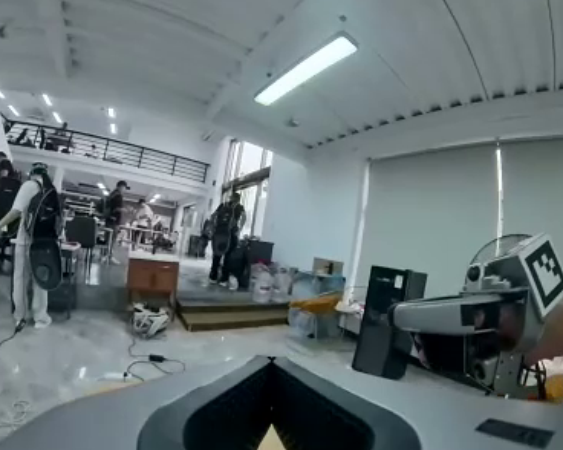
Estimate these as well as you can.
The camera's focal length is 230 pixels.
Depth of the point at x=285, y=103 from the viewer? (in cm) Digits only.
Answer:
288.0
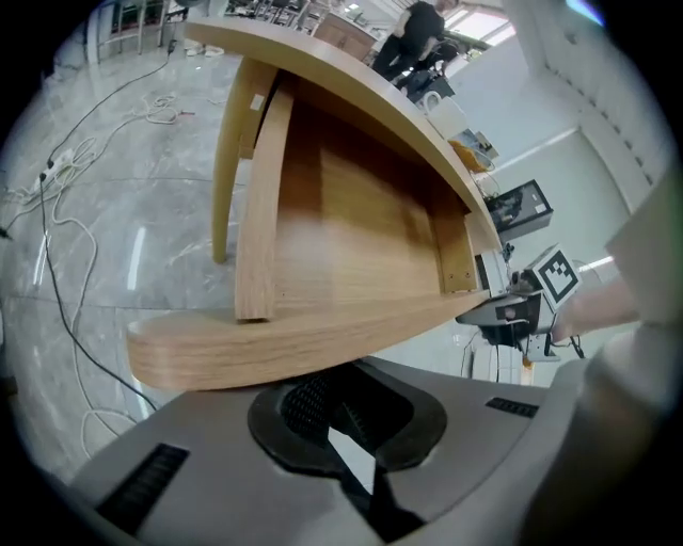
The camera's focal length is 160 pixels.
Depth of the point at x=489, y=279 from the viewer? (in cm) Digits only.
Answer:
183.9
